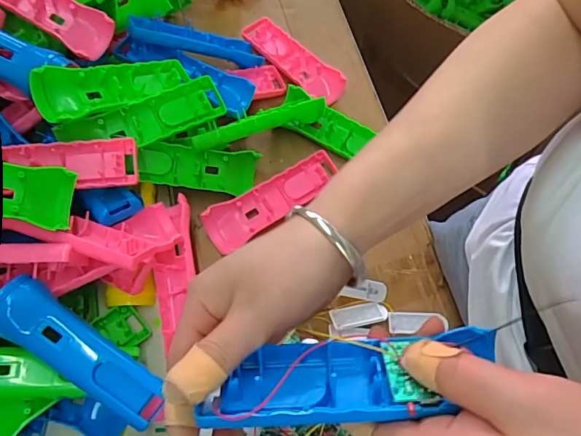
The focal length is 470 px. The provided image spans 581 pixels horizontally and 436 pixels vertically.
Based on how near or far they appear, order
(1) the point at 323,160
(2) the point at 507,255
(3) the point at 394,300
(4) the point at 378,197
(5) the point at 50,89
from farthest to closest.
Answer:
(1) the point at 323,160 → (3) the point at 394,300 → (5) the point at 50,89 → (2) the point at 507,255 → (4) the point at 378,197

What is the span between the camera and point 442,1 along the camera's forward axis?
0.991 m

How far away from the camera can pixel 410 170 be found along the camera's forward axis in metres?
0.263

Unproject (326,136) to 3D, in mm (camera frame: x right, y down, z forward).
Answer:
(42, -94, 539)

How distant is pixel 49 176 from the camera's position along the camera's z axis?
1.219 ft

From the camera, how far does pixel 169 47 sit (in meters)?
0.515

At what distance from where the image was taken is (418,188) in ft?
0.871

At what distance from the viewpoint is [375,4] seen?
64.0cm

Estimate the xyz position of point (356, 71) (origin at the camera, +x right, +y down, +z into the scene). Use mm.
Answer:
(84, -184, 590)

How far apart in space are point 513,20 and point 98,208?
1.151 feet

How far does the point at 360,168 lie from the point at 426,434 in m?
0.139

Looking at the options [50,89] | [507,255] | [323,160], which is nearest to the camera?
[507,255]

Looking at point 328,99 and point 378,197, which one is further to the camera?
point 328,99

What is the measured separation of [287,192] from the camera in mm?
504

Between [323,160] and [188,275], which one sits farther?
[323,160]

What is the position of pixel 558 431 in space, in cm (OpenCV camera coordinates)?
(10.5, 8.3, 18.3)

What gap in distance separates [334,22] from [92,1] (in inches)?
12.00

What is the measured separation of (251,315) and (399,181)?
0.111 meters

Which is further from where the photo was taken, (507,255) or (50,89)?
(50,89)

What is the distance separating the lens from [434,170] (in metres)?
0.265

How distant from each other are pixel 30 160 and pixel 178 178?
0.425ft

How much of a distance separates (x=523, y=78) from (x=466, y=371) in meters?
0.175

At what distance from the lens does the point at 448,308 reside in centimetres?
46.8
